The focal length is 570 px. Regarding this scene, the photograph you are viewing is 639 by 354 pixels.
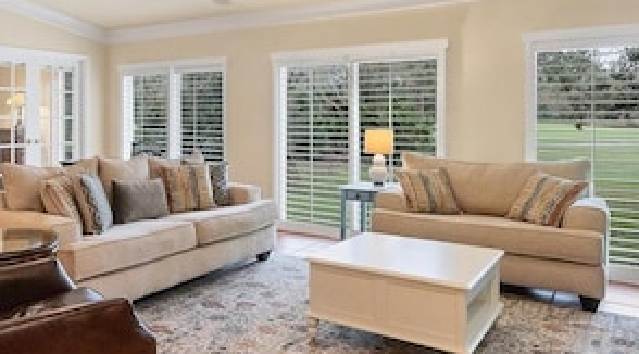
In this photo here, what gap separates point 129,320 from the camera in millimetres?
2097

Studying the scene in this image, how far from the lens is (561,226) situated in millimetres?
4332

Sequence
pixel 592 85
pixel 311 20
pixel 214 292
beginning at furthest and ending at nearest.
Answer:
1. pixel 311 20
2. pixel 592 85
3. pixel 214 292

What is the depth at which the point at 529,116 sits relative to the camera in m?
5.17

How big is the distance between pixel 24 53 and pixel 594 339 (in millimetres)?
6001

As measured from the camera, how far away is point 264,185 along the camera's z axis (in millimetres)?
6340

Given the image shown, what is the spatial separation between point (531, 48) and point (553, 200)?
1437 millimetres

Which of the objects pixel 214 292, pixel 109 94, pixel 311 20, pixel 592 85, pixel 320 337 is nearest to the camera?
pixel 320 337

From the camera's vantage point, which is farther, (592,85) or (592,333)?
(592,85)

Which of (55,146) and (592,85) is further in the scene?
(55,146)

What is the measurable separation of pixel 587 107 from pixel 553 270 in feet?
4.96

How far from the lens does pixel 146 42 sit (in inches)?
271

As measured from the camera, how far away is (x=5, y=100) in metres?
6.04

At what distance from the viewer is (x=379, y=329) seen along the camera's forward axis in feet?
10.6

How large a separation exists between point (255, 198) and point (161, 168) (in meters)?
0.87

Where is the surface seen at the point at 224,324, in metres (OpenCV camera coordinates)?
(-0.60, 0.89, 3.56)

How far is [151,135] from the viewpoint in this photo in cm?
705

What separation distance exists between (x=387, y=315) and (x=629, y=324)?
5.48 feet

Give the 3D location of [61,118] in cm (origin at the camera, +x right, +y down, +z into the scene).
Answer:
(-329, -73, 676)

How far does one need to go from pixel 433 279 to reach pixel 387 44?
3.11 meters

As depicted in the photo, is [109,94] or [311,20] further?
[109,94]

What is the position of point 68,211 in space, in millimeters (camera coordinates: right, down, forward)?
(-1631, 232, 3505)

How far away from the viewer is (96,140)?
7.19 metres
